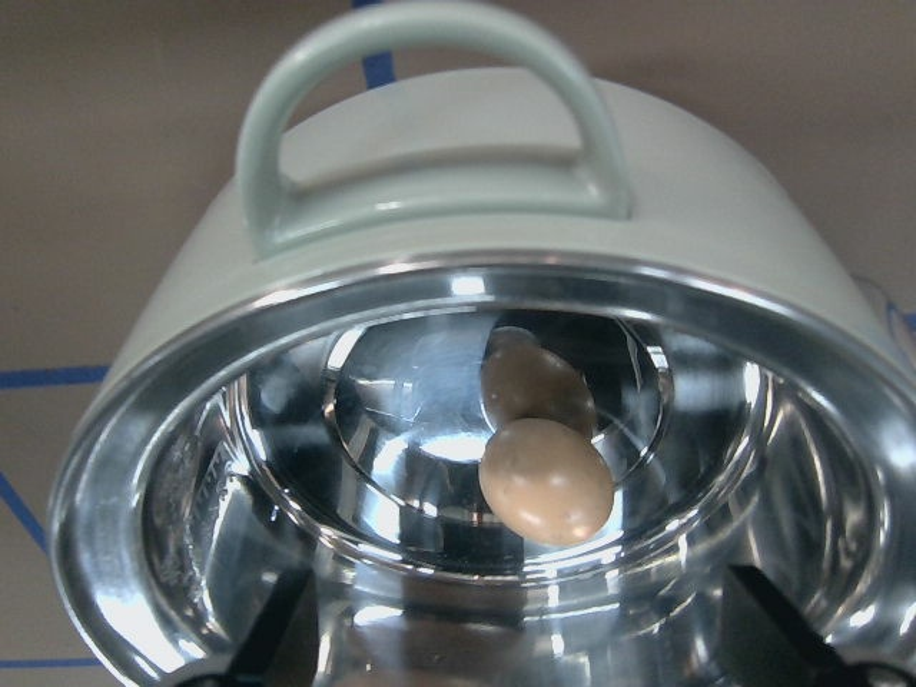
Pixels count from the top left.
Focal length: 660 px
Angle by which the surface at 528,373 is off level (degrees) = 45
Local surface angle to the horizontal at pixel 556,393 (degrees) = 49
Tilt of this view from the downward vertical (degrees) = 34
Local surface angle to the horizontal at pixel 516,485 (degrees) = 47
